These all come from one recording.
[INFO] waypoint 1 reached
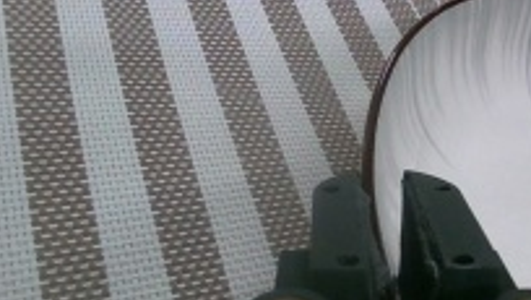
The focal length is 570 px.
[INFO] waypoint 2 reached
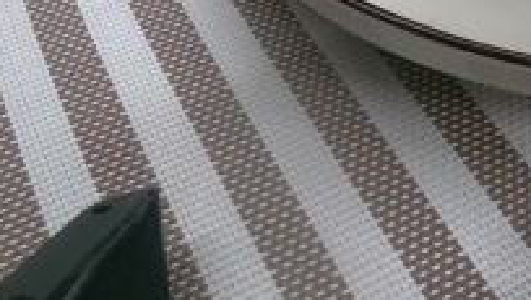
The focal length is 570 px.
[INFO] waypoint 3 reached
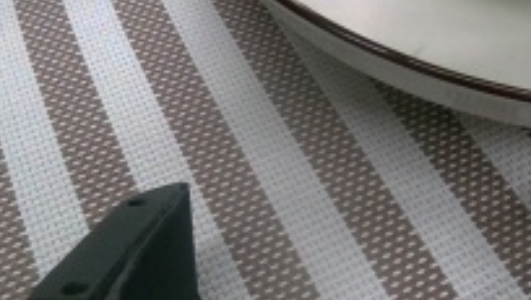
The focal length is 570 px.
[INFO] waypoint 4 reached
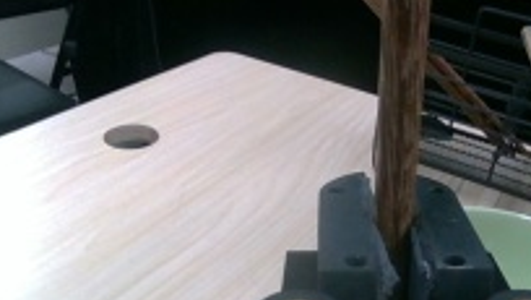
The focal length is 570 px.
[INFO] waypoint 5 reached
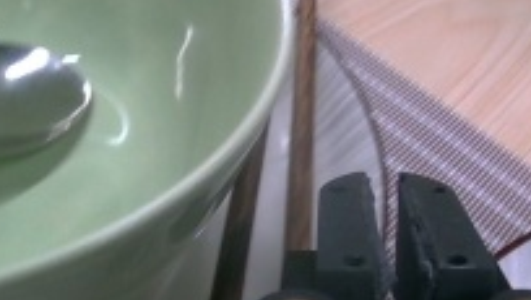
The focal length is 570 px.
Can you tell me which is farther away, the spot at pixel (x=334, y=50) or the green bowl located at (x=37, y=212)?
The farther one is the spot at pixel (x=334, y=50).
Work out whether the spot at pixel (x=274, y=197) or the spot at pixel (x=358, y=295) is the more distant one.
The spot at pixel (x=274, y=197) is more distant.
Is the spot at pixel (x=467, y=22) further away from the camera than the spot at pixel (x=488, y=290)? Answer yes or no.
Yes
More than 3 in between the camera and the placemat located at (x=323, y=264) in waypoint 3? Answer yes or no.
Yes
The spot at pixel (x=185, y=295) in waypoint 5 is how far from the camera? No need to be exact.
Close to 6 in.
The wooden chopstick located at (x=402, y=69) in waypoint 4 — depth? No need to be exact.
Roughly 3 in from the viewpoint.
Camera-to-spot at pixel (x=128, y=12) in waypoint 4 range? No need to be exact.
About 64 in.
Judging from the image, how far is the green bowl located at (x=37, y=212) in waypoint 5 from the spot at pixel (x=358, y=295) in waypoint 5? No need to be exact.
roughly 4 in
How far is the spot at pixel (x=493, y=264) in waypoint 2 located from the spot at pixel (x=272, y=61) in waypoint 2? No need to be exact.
Estimated: 3 in.
